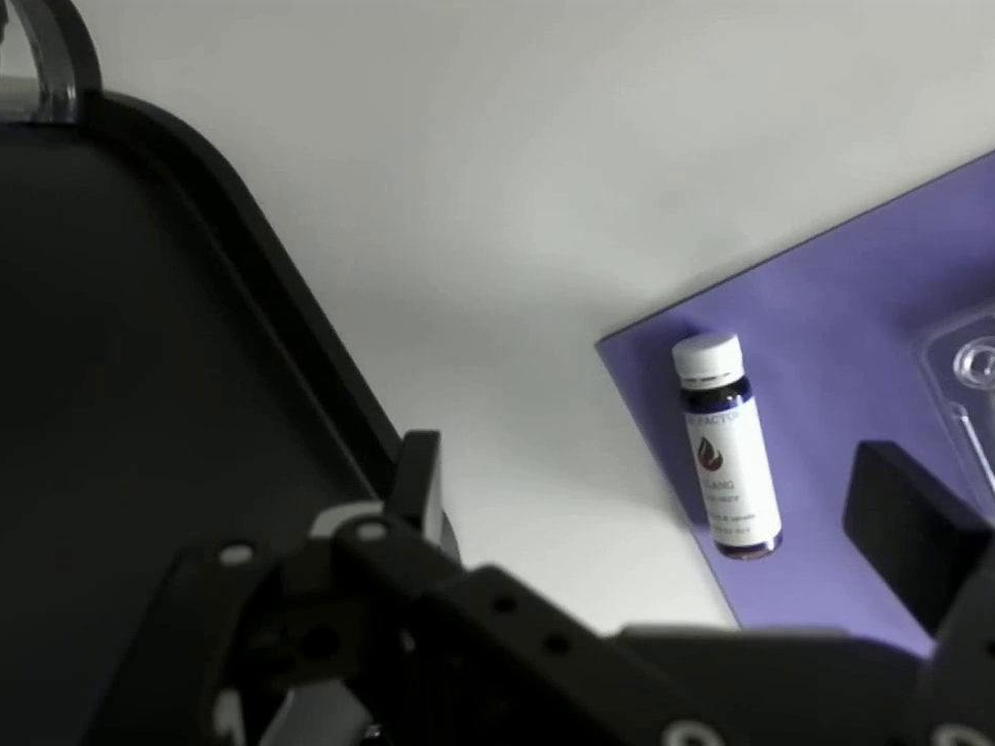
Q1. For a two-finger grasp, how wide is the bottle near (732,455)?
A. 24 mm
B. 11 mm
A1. A. 24 mm

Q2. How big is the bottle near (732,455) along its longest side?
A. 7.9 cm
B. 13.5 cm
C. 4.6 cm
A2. A. 7.9 cm

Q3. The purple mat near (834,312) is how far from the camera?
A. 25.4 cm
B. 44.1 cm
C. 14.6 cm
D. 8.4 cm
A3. A. 25.4 cm

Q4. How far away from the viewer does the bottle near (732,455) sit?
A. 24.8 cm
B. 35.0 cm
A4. A. 24.8 cm

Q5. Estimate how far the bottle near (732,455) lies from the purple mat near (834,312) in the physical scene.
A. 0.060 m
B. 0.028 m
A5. A. 0.060 m

